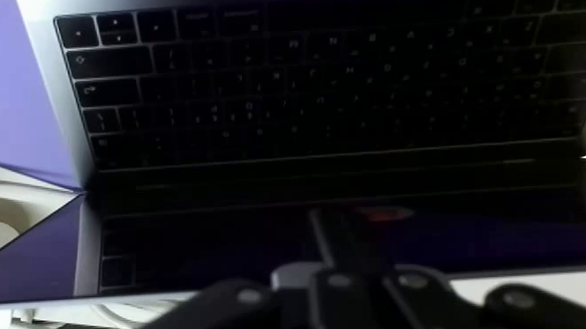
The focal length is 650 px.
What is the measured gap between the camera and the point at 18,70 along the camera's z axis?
32.5cm

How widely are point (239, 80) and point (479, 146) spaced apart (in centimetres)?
14.8

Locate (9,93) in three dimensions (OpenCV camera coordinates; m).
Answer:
(-0.152, -0.038, 0.335)

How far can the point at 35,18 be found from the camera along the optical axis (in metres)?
0.299

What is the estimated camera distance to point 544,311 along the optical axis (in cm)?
12.2

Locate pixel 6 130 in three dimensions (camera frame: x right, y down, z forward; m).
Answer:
(-0.162, -0.020, 0.352)

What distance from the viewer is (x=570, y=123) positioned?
0.382 meters

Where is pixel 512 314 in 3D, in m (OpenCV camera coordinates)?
(0.039, 0.027, 0.122)

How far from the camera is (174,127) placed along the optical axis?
35.4 centimetres

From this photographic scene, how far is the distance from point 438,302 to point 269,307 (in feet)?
0.104

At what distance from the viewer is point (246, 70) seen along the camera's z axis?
334 millimetres

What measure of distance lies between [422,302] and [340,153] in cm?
26.0

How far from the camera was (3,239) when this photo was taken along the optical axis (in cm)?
39.1

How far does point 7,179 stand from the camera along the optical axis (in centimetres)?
37.8

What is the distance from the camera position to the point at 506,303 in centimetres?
12.4
